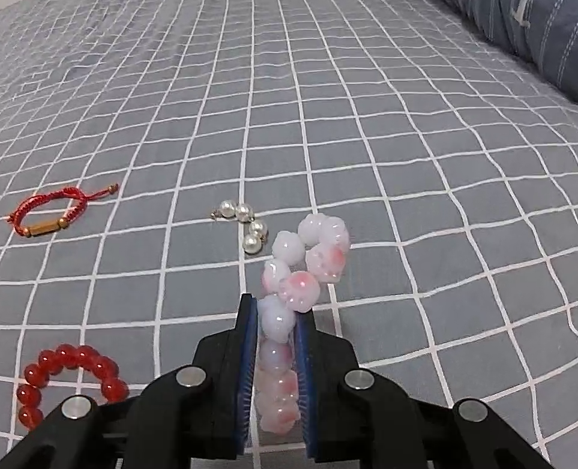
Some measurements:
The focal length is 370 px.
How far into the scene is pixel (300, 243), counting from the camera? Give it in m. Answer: about 0.130 metres
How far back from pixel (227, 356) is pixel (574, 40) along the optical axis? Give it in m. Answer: about 0.201 metres
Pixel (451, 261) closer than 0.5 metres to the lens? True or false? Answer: true
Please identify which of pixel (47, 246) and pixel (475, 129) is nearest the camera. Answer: pixel (47, 246)
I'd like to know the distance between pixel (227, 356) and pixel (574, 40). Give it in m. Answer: about 0.470 metres
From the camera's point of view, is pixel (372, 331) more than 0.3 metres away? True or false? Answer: false
